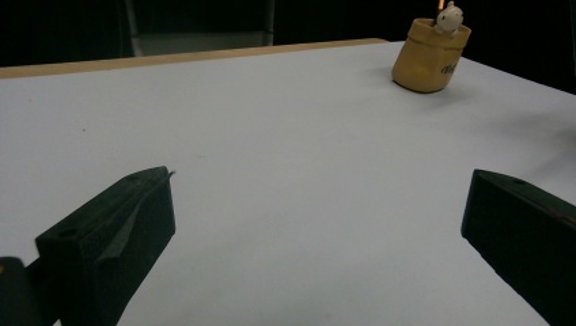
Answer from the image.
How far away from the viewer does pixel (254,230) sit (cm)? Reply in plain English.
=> The z-distance from the camera to pixel (254,230) is 17.8 cm.
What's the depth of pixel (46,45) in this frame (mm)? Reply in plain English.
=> Along the camera's viewing axis, pixel (46,45) is 1272 mm out.
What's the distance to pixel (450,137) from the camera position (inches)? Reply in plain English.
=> Measured from the camera, pixel (450,137) is 11.7 in away.
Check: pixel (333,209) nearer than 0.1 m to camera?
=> No
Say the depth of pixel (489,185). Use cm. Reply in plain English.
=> Seen from the camera, pixel (489,185) lies at a depth of 7.6 cm.
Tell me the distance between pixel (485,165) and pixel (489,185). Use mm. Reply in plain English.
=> In the real scene, pixel (485,165) and pixel (489,185) are separated by 226 mm, point to point.
